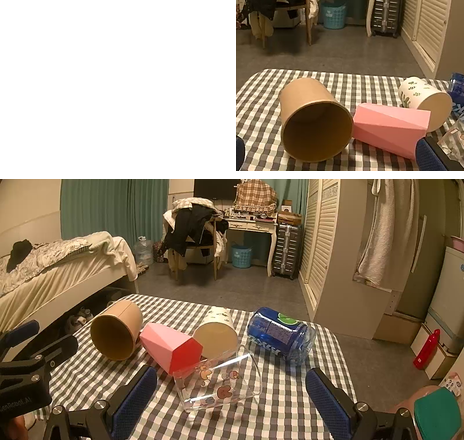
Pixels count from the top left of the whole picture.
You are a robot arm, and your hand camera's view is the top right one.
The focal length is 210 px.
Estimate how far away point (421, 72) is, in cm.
160.9
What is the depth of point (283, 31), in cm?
241.7
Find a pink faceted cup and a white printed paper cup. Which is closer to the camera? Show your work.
Pink faceted cup: at (388, 128), depth ≈ 23.9 cm
White printed paper cup: at (426, 97), depth ≈ 27.1 cm
Compare the depths: 23.9 < 27.1
Closer to the camera: pink faceted cup
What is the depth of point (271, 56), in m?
1.79
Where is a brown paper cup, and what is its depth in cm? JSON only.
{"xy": [313, 117], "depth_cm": 30.7}
